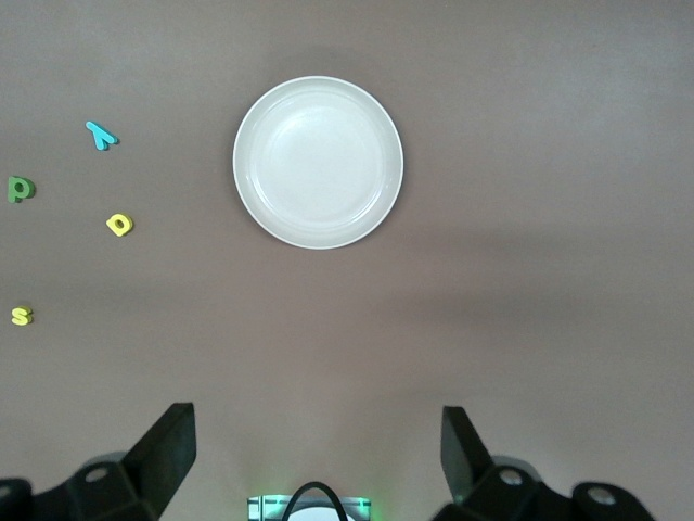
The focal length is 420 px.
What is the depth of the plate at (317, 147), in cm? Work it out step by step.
Physical span ≈ 20.0 cm
Edge pixels: (318, 76), (318, 249)
Apparent span = 249 - 76 = 173 px
Distance from the camera = focal length × physical span / apparent span = 420 × 20.0 / 173 = 48.6 cm
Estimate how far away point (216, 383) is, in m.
0.60
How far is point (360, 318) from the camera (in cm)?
57.7
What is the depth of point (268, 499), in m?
0.67
